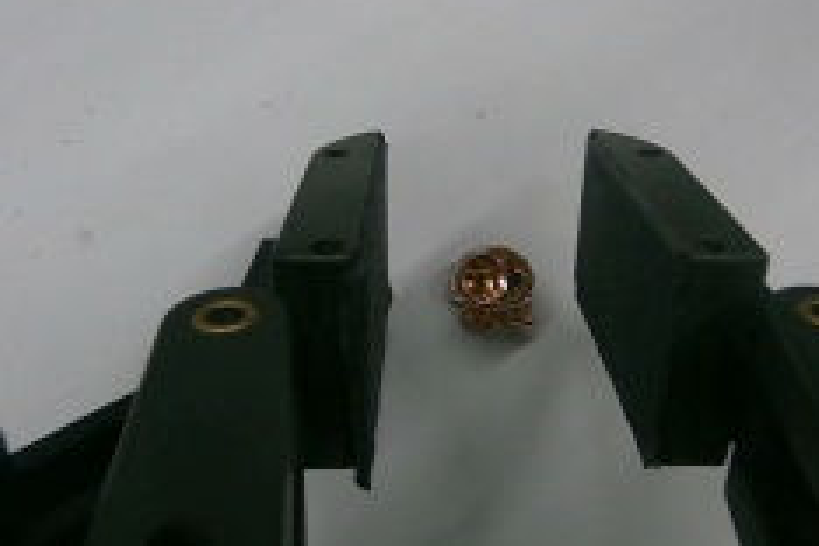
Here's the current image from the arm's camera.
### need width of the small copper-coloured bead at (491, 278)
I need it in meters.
0.012 m.

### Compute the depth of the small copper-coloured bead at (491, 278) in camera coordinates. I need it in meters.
0.110 m.

